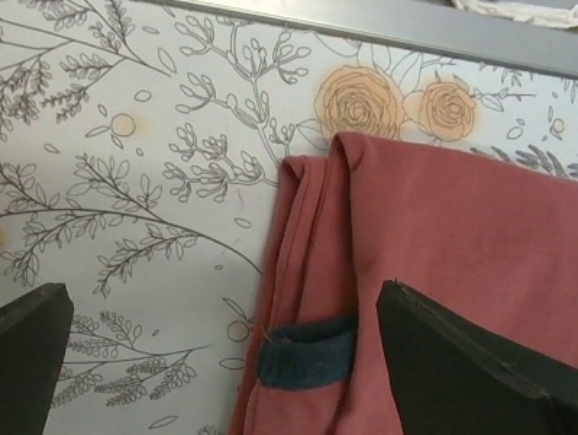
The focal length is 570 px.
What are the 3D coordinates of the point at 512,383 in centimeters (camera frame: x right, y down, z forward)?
(3.2, 2.4, 8.6)

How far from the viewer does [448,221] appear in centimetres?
21.2

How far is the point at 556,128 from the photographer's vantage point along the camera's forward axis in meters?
0.271

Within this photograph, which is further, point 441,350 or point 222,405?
point 222,405

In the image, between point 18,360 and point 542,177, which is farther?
point 542,177

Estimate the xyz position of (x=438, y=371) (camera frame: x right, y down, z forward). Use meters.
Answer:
(0.028, 0.029, 0.112)

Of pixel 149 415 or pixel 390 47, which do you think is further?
pixel 390 47

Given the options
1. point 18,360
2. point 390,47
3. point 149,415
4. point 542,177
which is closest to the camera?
point 18,360

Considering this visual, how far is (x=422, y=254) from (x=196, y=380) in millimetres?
95

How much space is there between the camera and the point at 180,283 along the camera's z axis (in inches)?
8.39

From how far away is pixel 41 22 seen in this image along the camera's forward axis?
204 millimetres

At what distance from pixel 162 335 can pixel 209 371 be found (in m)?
0.023

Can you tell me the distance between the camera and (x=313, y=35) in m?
0.238

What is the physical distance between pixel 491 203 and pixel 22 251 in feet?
0.567

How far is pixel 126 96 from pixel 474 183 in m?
0.135

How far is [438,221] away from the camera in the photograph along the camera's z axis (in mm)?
211

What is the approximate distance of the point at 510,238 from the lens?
0.713 feet

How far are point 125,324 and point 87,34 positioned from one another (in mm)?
110

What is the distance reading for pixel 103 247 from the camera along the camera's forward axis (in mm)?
205

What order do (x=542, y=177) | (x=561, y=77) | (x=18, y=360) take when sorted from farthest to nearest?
(x=561, y=77) > (x=542, y=177) > (x=18, y=360)

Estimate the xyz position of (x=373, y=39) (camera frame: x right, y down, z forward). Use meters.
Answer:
(0.036, -0.077, 0.254)

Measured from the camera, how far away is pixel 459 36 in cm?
27.2
